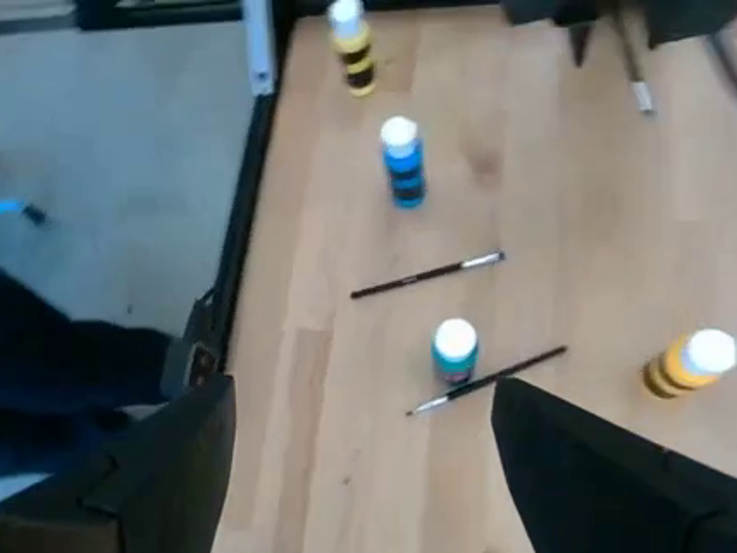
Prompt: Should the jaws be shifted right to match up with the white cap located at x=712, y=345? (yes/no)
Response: Yes

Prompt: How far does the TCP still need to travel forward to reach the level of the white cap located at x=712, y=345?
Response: I'd say 21.8 centimetres.

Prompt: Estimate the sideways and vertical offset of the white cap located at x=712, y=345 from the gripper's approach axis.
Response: It's 23.3 centimetres to the right and 8.8 centimetres down in the gripper's frame.

